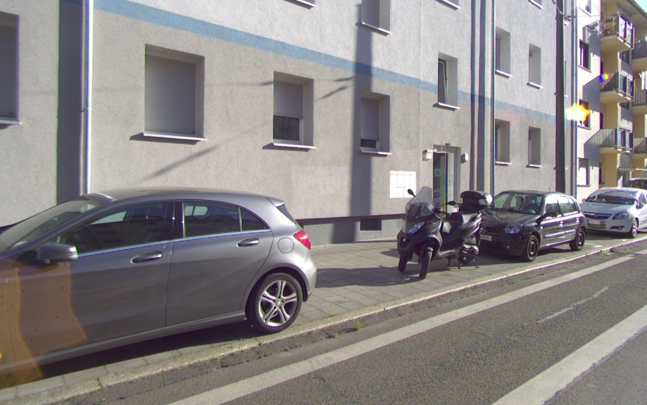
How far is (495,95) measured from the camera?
45.0ft

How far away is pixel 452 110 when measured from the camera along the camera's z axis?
12627 mm

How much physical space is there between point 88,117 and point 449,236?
6156mm

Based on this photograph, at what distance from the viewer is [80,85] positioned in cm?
648

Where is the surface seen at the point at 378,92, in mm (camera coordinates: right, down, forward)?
(1442, -2759, 10837)

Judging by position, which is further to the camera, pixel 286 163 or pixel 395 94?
pixel 395 94

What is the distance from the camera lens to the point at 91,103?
6519 mm

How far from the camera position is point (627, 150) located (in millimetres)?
22342

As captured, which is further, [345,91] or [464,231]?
[345,91]

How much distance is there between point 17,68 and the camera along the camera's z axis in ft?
20.2

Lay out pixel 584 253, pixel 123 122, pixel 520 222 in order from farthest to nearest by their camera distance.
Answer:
pixel 584 253
pixel 520 222
pixel 123 122

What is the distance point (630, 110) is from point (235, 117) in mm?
25361

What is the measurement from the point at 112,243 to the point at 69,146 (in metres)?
3.74

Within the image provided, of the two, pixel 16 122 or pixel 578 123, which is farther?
pixel 578 123

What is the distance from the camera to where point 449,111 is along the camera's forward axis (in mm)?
12546

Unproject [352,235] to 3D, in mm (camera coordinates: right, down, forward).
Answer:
(705, 758, 10316)

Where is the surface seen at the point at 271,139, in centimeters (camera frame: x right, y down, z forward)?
(-106, -126, 864)

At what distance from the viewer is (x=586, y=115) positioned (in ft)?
67.6

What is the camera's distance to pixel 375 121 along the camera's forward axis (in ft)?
36.1

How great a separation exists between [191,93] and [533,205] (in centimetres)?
874

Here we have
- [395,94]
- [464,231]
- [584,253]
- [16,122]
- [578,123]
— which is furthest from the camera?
[578,123]

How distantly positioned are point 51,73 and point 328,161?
17.6 ft

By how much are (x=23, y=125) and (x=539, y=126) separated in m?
16.7
